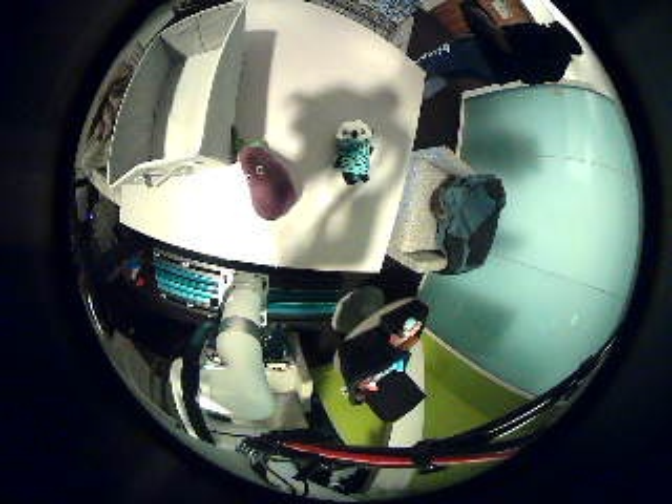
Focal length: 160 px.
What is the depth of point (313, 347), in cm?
131.8
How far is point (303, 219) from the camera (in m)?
0.359
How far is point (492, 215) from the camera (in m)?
0.955
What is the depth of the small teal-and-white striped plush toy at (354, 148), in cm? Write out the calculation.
True size ≈ 14.4 cm
Opposite edges: (352, 184), (357, 121)
Apparent size = sqrt((357 - 352)^2 + (184 - 121)^2) = 63 px
Depth = focal length * true size / apparent size = 160 * 14.4 / 63 = 36.6 cm
